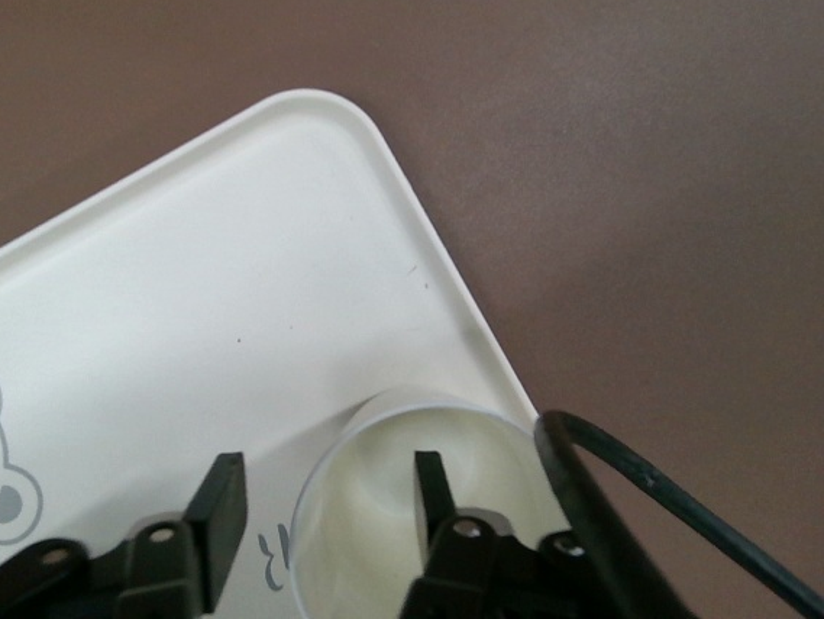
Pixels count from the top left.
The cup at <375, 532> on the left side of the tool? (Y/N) N
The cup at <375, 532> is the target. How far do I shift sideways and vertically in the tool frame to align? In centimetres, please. right: 1.6 centimetres and down: 4.8 centimetres
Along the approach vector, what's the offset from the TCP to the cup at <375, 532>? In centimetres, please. 5.0 centimetres
